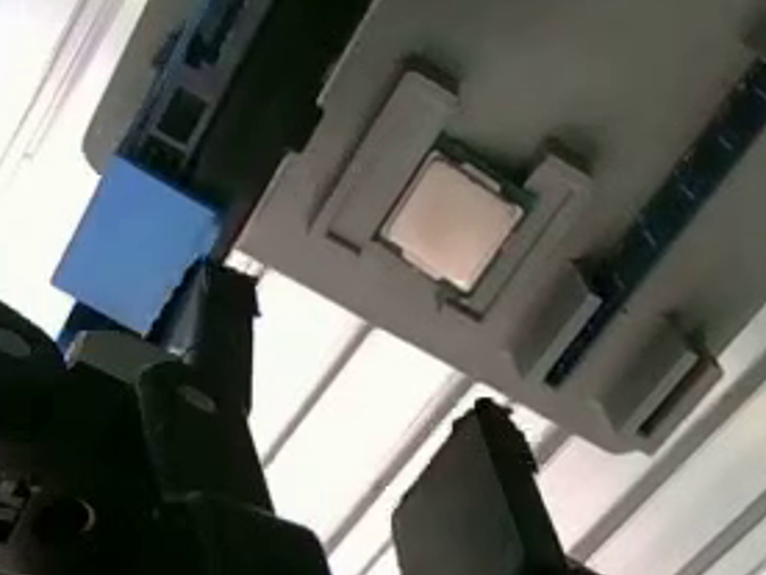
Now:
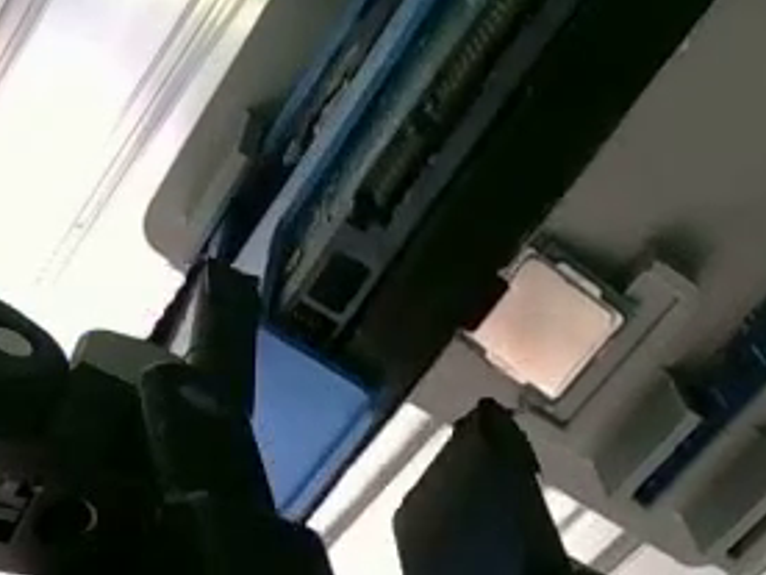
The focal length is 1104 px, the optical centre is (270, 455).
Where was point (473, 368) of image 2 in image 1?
[395, 269]
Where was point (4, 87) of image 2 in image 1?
out of view
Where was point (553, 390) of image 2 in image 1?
[466, 283]
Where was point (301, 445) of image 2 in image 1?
[163, 265]
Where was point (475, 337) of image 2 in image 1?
[392, 237]
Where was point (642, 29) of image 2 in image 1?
out of view
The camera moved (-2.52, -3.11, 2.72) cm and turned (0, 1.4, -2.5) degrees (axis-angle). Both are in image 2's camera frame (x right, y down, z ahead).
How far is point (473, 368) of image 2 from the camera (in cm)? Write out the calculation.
Same point in image 1: (395, 269)
Lens distortion: small
Without the rotation = (395, 269) rotated by (0, -1.4, 2.5) degrees = (376, 275)
Parallax in x = 376 - 473 = -97 px
Pixels from centre = 376 - 270 = 106 px
Depth = (focal length * move right - pixels from centre * move ahead) / parallax = (1104 * (-2.52) - 106 * 2.72) / (-97) = (-2782.08 - 288.32) / (-97) = -3070.4 / (-97) = 31.7 cm
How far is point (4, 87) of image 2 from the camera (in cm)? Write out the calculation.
Same point in image 1: out of view, so can't triangulate
Estimated depth ~ 29.1 cm
